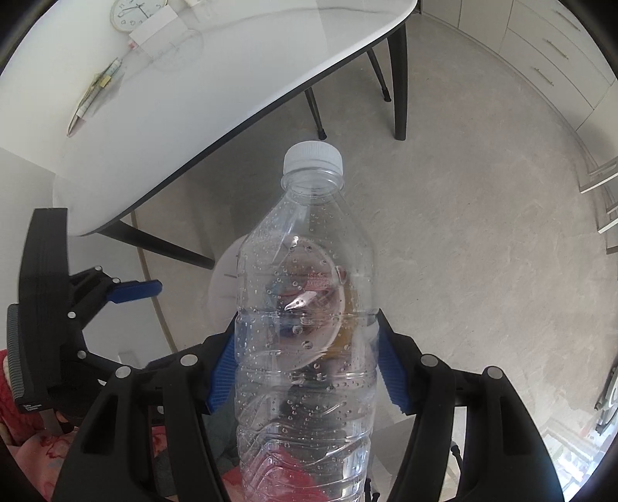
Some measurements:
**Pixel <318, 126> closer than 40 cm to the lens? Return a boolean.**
false

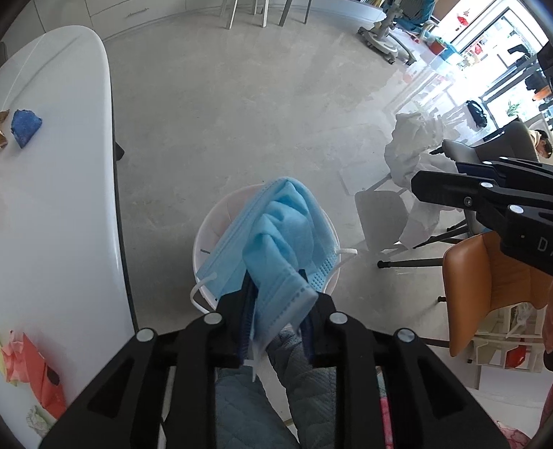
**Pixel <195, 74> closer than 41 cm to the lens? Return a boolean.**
false

